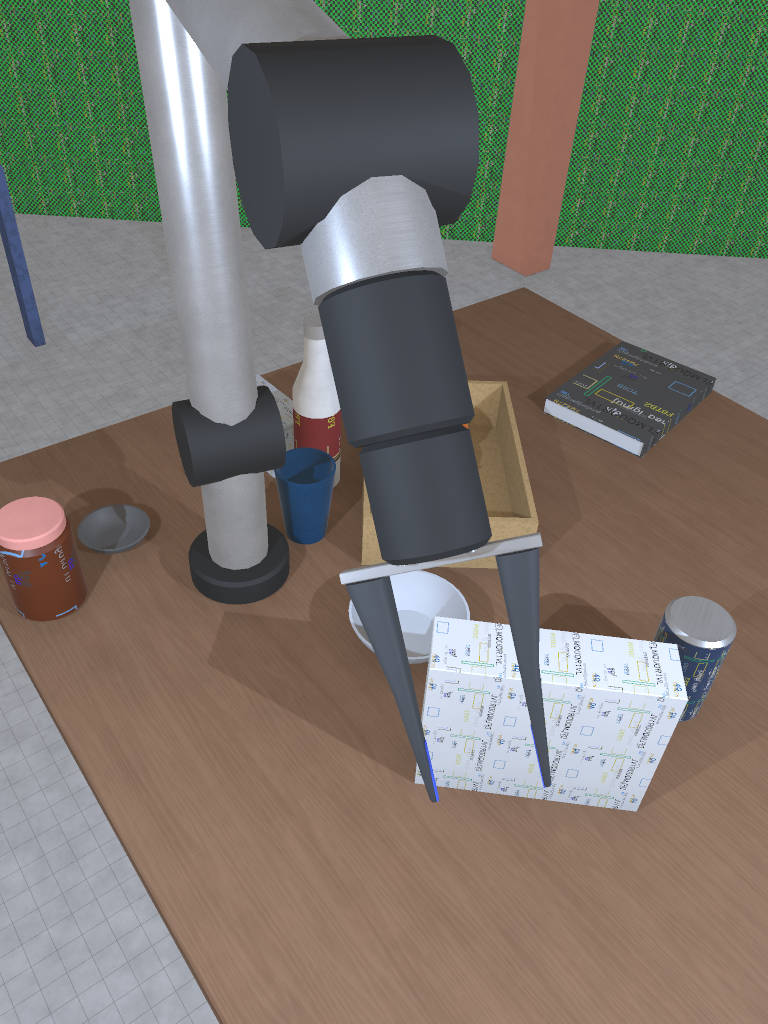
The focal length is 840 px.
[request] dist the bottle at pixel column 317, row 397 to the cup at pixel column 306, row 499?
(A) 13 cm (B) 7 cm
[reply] (A) 13 cm
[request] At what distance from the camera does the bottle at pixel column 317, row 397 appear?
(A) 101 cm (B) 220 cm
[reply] (A) 101 cm
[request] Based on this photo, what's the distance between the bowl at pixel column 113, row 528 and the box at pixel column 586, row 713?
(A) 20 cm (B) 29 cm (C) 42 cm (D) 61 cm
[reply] (D) 61 cm
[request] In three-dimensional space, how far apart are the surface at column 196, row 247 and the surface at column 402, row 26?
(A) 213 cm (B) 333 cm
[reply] (B) 333 cm
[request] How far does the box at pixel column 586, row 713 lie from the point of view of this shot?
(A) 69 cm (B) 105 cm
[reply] (A) 69 cm
